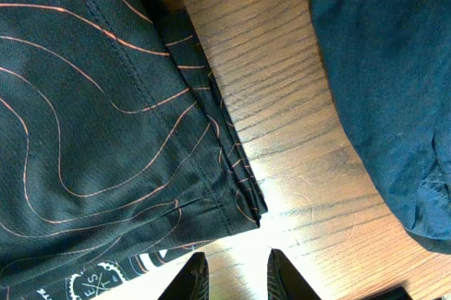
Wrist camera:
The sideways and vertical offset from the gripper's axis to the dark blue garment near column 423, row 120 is 98 mm right and 27 mm up.
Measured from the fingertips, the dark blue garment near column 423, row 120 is 130 mm away.
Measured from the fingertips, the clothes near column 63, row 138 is 118 mm away.
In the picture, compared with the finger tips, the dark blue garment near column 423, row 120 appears higher.
